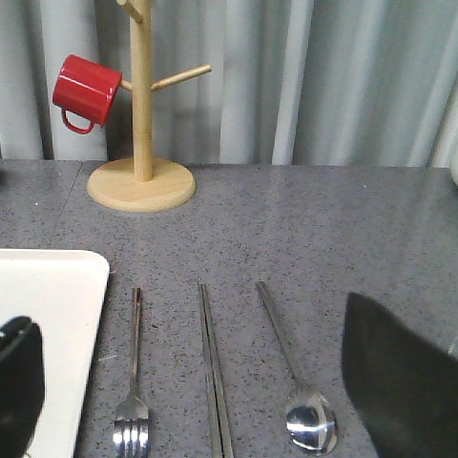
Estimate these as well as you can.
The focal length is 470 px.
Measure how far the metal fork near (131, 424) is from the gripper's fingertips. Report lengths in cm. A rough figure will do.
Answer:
I estimate 25 centimeters.
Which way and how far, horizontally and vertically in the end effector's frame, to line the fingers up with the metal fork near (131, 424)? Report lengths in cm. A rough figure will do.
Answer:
The alignment correction needed for the metal fork near (131, 424) in the gripper frame is 4 centimeters to the left and 19 centimeters down.
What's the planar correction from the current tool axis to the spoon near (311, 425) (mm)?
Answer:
The sideways and vertical offset from the gripper's axis to the spoon near (311, 425) is 85 millimeters to the right and 188 millimeters down.
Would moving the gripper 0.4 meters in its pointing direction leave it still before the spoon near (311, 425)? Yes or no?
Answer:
no
